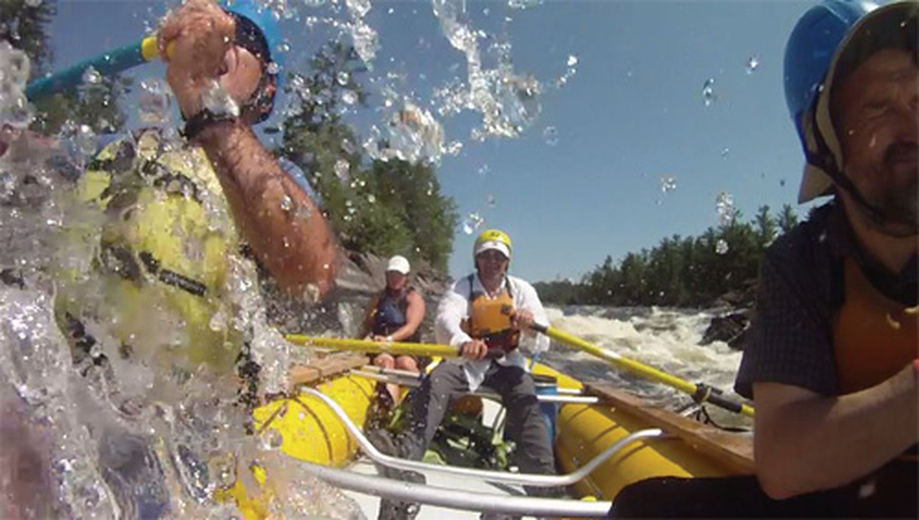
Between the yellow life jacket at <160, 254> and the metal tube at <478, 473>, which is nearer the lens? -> The yellow life jacket.
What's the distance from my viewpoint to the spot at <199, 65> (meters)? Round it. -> 1.74 meters.
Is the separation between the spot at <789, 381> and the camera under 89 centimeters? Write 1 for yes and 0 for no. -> 0
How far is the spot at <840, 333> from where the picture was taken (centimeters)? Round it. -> 138 centimeters.
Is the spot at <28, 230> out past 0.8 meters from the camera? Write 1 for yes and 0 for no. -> 1
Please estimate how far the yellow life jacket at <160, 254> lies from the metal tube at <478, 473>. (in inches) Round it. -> 50 inches.
